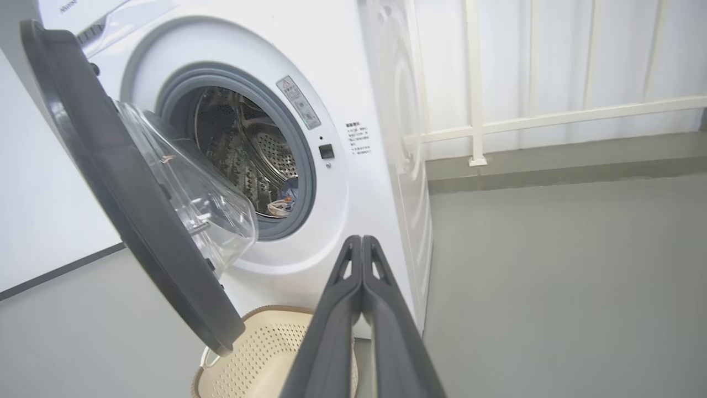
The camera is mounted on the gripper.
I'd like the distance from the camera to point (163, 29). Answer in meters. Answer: 0.391
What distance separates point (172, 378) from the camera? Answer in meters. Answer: 0.634
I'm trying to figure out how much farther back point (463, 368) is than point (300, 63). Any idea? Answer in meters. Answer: 0.142
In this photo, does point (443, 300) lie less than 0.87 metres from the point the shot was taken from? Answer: Yes.
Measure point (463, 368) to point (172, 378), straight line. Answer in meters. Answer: 0.675
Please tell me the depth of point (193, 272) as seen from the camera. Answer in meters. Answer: 0.234
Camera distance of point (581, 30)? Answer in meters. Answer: 0.866
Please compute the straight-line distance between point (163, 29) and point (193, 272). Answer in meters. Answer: 0.386
